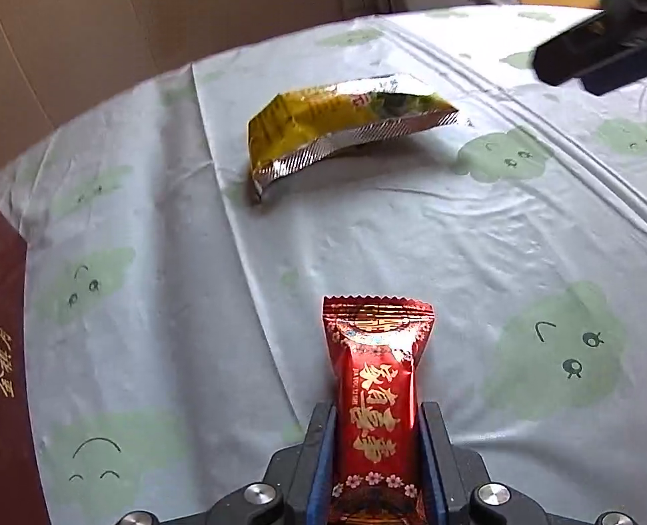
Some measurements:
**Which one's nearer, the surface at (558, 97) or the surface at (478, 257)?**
the surface at (478, 257)

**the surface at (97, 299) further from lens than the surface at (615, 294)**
yes

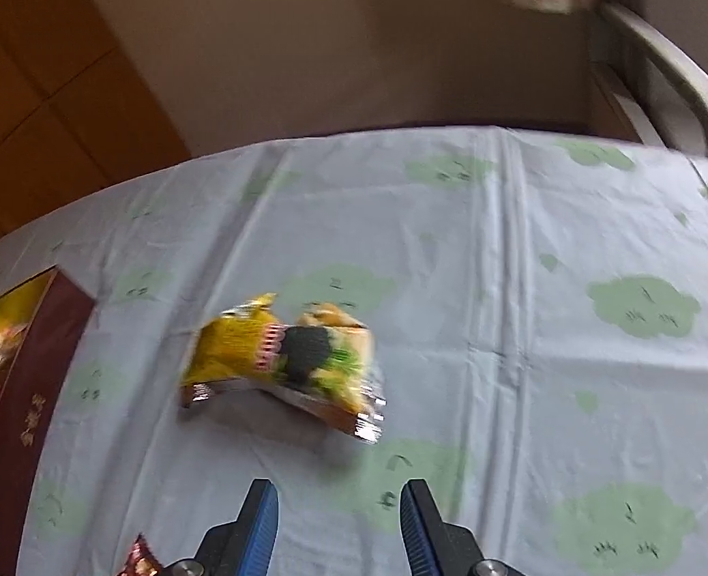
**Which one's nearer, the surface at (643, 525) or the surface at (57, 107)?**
the surface at (643, 525)

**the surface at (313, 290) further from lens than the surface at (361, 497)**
yes

